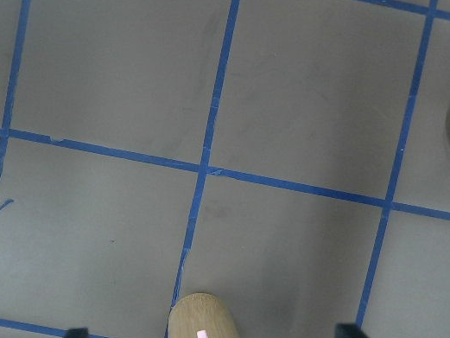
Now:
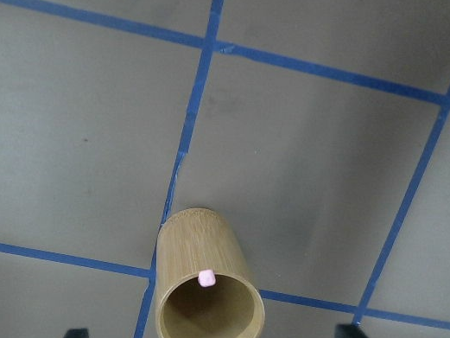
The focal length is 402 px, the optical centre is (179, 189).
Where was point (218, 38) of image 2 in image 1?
[209, 165]
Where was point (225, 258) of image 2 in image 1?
[220, 330]
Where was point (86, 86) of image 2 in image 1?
[114, 201]
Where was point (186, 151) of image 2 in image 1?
[189, 248]
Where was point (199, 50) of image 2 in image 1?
[196, 173]
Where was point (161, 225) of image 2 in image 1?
[171, 308]
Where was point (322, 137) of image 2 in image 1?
[294, 234]
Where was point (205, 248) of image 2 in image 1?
[205, 323]
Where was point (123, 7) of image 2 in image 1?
[142, 146]
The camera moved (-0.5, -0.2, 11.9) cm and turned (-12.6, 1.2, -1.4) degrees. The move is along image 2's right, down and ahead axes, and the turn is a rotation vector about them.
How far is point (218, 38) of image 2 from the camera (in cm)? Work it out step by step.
Match in image 1: (209, 165)
Lens distortion: small
With the camera's turn undone = (209, 165) rotated by (12.6, -1.2, 1.4) degrees = (203, 74)
Shift in y = 74 - 38 = 36 px
Pixels from centre = 74 - 189 = -115 px
Depth = (focal length · move down - pixels from centre · move ahead) / shift = (402 · (-0.2) - (-115) · 11.9) / 36 = (-80.4 - (-1368.5)) / 36 = 1288.1 / 36 = 35.8 cm
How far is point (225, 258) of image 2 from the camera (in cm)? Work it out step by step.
Match in image 1: (220, 330)
Lens distortion: small
With the camera's turn undone = (220, 330) rotated by (12.6, -1.2, 1.4) degrees = (207, 237)
Shift in y = 237 - 258 = -21 px
Pixels from centre = 237 - 189 = 48 px
Depth = (focal length · move down - pixels from centre · move ahead) / shift = (402 · (-0.2) - 48 · 11.9) / (-21) = (-80.4 - 571.2) / (-21) = -651.6 / (-21) = 31.0 cm
